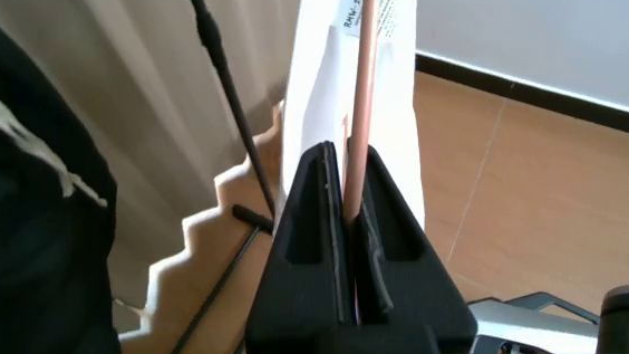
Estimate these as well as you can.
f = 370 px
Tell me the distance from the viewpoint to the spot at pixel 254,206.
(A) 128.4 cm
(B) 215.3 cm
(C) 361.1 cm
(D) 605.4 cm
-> A
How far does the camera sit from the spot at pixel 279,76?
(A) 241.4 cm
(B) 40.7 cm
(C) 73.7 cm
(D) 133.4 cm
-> D
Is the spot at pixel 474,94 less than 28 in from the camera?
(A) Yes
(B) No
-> B
